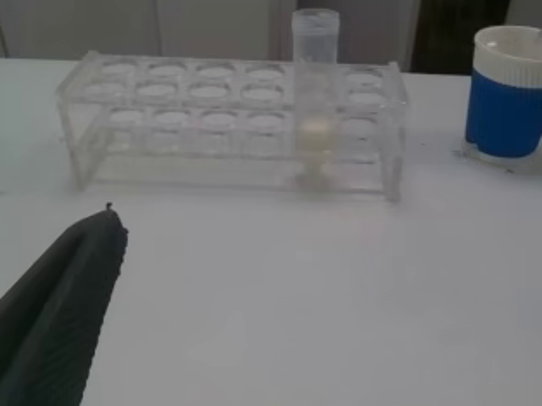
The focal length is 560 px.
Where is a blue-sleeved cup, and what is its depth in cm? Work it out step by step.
Location: (523, 71)
Edge pixels: (516, 160), (530, 28)
Apparent span = √((530 − 516)² + (160 − 28)²) = 133 px
Actual span ≈ 10.3 cm
Distance from the camera = focal length × actual span / apparent span = 560 × 10.3 / 133 = 43.4 cm
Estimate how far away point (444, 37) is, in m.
2.567
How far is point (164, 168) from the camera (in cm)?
42.4
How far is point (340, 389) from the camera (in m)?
0.283
